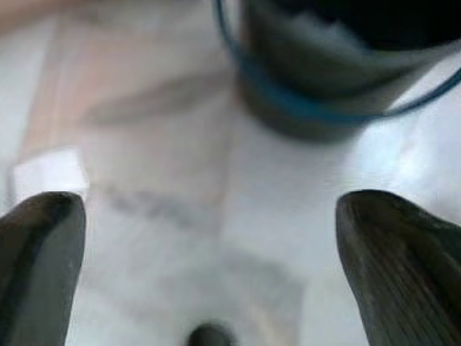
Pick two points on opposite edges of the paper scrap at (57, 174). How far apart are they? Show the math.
Physical size ≈ 11.2 cm
Edge pixels: (11, 177), (86, 173)
Size in the image = sqrt((86 - 11)^2 + (177 - 173)^2) = 75 px
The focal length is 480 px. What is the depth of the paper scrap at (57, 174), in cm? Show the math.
Depth = focal length * physical size / size in the image = 480 * 11.2 / 75 = 71.7 cm
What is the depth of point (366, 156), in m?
0.71
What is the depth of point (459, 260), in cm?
6.6
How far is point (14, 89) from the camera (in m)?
0.77
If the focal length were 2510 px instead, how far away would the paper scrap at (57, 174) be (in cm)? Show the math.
Depth = focal length * physical size / size in the image = 2510 * 11.2 / 75 = 374.8 cm
